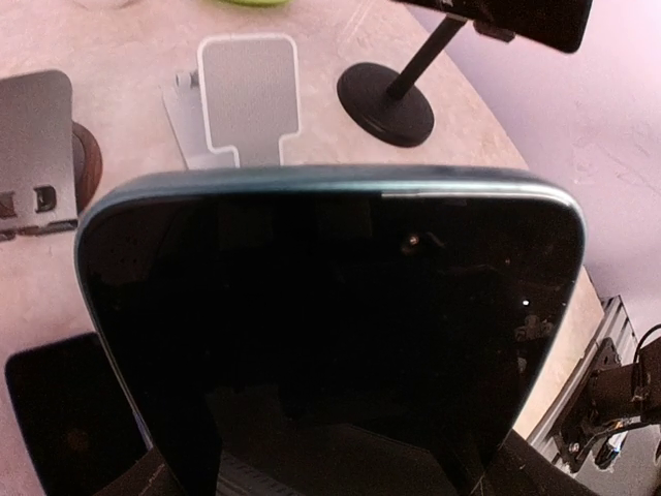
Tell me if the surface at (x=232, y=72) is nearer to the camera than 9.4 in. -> yes
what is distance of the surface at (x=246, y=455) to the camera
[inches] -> 2.5
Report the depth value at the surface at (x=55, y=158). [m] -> 0.164
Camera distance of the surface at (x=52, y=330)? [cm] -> 16.4
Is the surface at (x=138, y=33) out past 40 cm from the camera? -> no
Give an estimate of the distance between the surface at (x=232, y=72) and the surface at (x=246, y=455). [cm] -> 19.0
